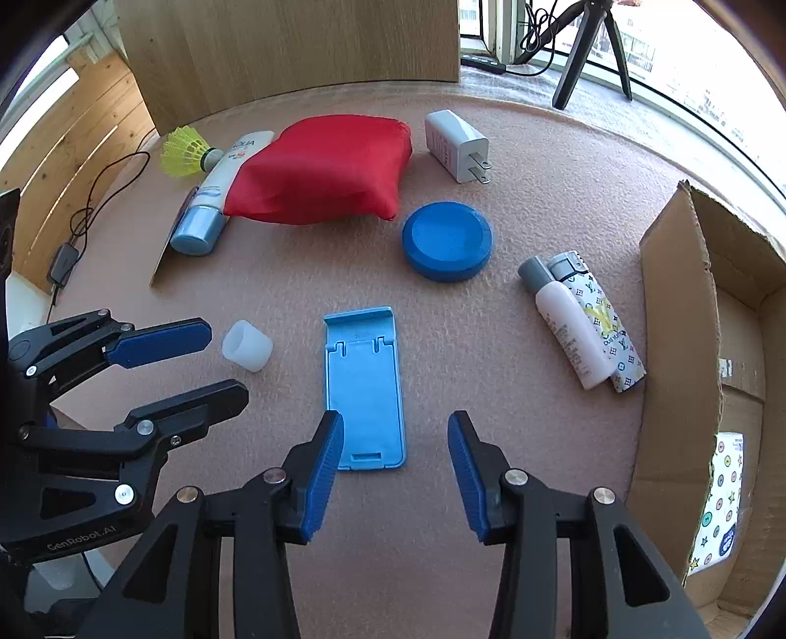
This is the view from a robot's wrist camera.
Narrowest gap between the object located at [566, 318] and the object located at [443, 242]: 1.7cm
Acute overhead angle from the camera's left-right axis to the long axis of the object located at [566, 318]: 67 deg
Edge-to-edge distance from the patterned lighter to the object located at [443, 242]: 3.2cm
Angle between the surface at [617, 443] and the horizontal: 0 deg
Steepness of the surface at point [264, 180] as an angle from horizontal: 34 deg
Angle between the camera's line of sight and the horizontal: 66 deg
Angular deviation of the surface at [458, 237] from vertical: 89 deg
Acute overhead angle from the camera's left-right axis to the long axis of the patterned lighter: 68 deg
